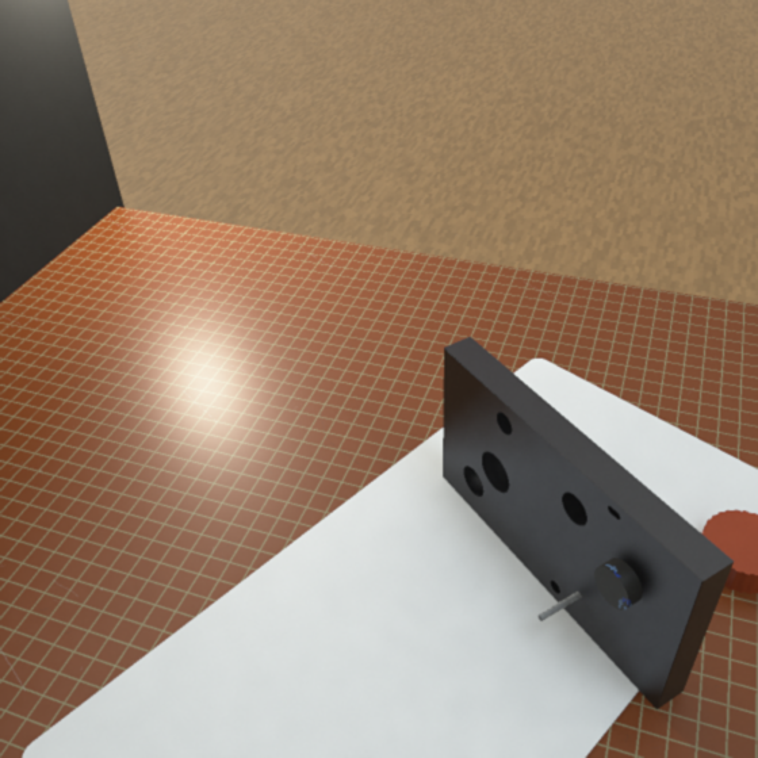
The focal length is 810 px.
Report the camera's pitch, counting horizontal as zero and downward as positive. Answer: approximately 40 degrees
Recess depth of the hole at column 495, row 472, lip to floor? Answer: approximately 0.8cm
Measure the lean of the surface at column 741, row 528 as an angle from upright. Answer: approximately 90 degrees
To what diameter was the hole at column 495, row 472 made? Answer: approximately 2.9cm
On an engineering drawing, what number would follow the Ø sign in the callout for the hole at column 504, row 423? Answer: approximately 1.5cm
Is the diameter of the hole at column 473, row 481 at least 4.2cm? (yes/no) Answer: no
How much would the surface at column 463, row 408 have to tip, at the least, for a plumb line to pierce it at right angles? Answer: approximately 90 degrees
